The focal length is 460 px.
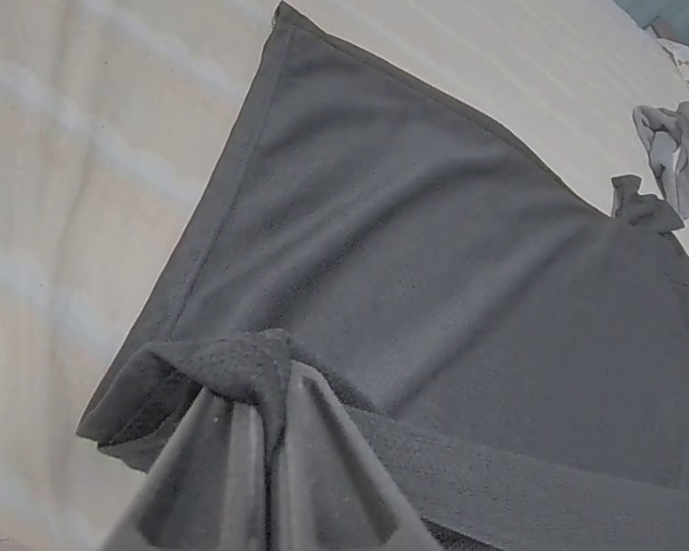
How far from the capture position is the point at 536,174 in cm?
38.2

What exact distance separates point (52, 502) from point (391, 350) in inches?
6.55

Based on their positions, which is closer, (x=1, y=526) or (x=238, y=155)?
(x=1, y=526)

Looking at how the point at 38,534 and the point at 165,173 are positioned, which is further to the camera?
the point at 165,173

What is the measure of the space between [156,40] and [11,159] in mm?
114

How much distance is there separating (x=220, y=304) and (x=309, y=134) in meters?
0.116

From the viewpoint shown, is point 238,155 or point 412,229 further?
point 412,229

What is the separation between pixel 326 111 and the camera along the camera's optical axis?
27.2cm

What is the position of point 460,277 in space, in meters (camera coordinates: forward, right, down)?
(0.293, 0.072, 0.003)

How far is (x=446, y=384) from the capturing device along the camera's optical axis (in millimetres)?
256

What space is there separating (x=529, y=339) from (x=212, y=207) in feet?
0.734

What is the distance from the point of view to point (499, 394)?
277 millimetres

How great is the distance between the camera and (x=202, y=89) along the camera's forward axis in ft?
0.768

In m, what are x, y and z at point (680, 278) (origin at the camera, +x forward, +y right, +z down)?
(0.498, 0.394, 0.026)

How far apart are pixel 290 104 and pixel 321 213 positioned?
0.072 meters

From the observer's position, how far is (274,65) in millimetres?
263

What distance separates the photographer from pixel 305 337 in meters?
0.219

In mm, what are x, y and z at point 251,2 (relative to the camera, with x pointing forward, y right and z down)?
(277, -62, -189)

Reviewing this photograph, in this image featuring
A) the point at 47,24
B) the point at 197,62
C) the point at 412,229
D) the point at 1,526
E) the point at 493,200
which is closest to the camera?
the point at 1,526

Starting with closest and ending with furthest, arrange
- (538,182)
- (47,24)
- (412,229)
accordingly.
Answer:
(47,24), (412,229), (538,182)

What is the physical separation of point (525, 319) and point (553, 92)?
0.330 metres

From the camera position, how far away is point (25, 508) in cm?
14.6

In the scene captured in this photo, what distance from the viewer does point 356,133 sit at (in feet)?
0.916
